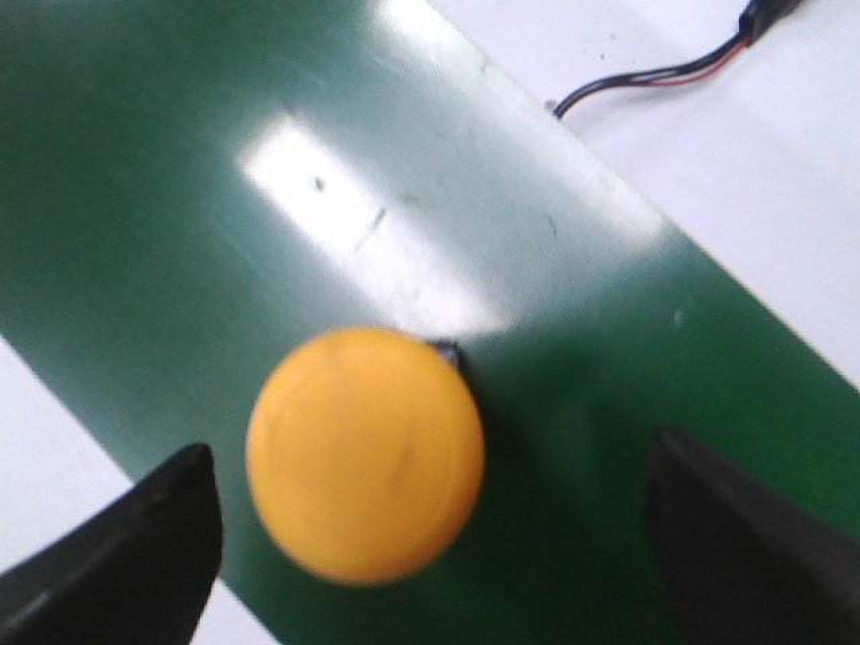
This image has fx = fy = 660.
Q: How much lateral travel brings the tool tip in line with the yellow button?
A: 12 mm to the left
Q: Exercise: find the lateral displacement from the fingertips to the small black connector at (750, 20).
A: 116 mm to the right
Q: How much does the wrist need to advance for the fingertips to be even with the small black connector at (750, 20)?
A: 171 mm
